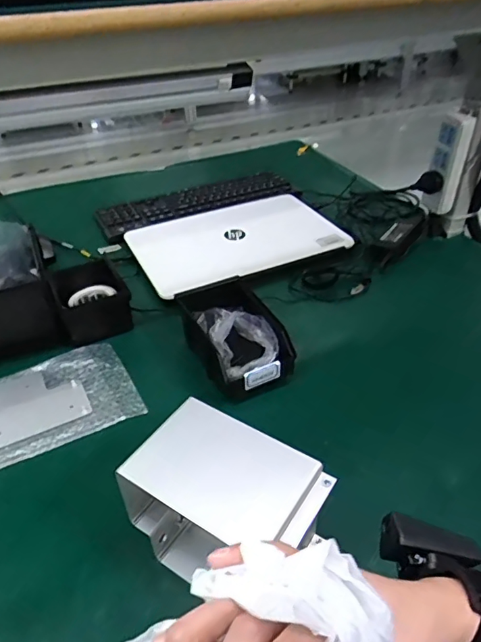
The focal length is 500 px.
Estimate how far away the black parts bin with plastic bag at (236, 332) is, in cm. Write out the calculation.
Edges: (215, 284), (260, 393)
Actual size: about 16.9 cm
Apparent size = sqrt((260 - 215)^2 + (393 - 284)^2) = 118 px
Distance from the camera = focal length * actual size / apparent size = 500 * 16.9 / 118 = 71.6 cm
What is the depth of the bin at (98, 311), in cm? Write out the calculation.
Edges: (79, 264), (104, 339)
Actual size: about 12.4 cm
Apparent size = sqrt((104 - 79)^2 + (339 - 264)^2) = 79 px
Distance from the camera = focal length * actual size / apparent size = 500 * 12.4 / 79 = 78.5 cm
